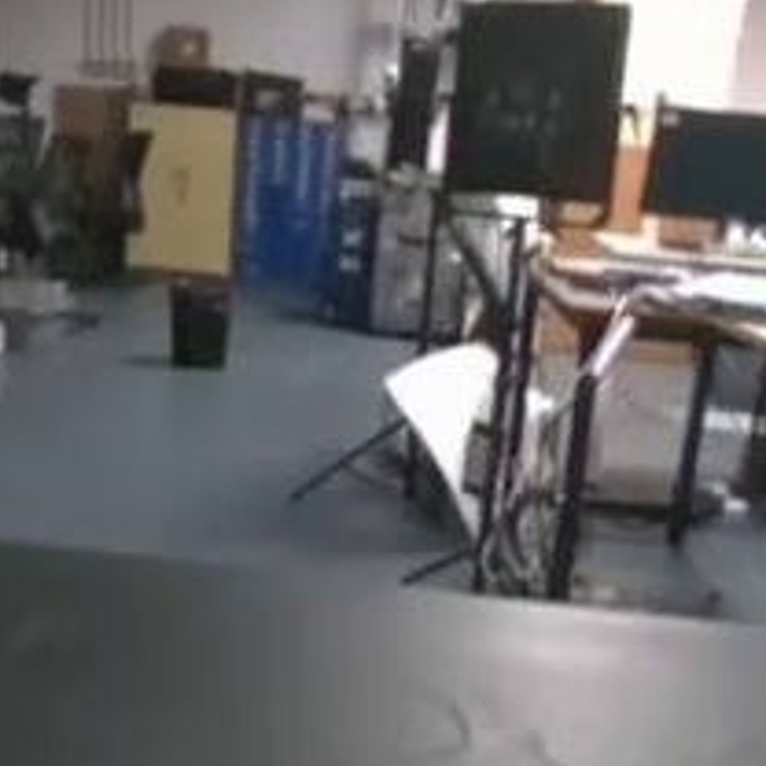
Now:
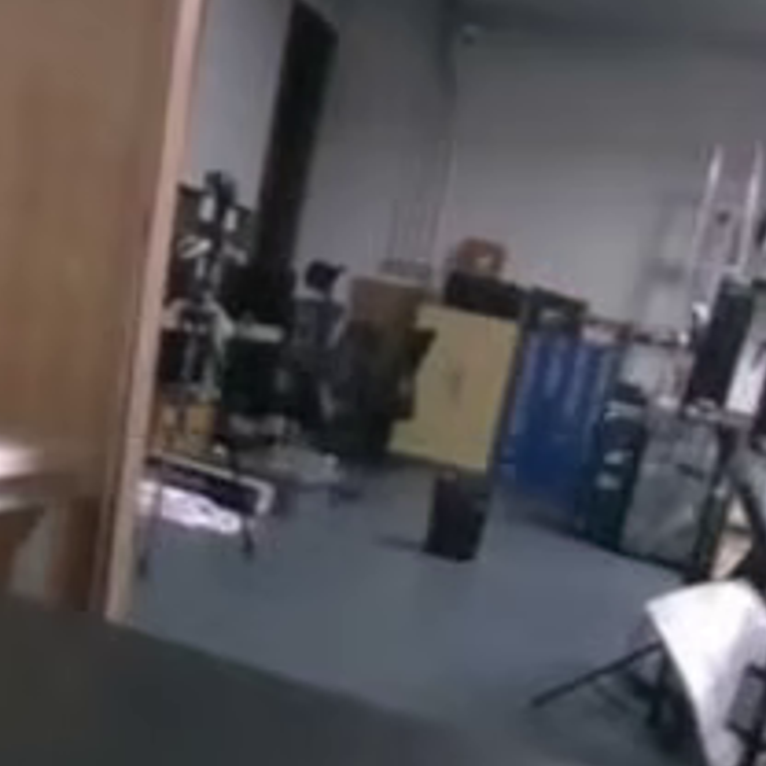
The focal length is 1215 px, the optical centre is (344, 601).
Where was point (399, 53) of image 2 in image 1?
out of view
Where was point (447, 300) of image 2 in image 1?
[156, 96]
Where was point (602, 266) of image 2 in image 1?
[312, 38]
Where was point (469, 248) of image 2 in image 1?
[170, 37]
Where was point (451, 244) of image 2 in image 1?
[150, 35]
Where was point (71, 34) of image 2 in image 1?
out of view
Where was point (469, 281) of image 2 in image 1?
[176, 73]
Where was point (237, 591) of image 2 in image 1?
out of view
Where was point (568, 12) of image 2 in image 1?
out of view
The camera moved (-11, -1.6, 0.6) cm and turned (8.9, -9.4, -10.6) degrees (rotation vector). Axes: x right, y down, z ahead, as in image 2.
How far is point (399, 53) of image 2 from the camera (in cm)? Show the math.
In image 1: out of view, so can't triangulate
Estimated depth ≈ 777.9 cm
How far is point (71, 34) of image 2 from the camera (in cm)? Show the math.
In image 1: out of view, so can't triangulate
Estimated depth ≈ 150.4 cm
